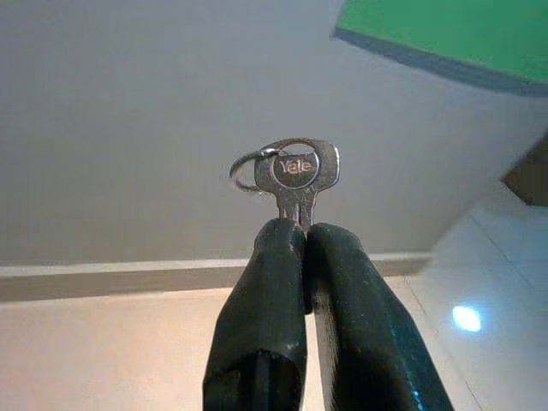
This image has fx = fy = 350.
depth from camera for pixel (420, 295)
39.1 inches
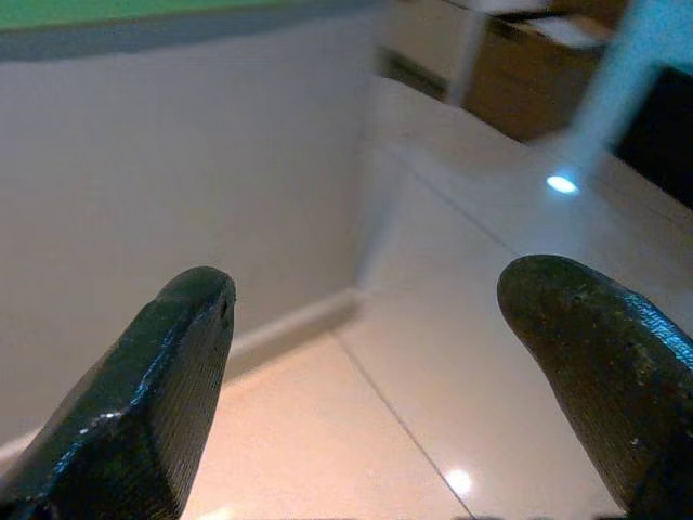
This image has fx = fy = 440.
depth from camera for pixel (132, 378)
2.4 inches
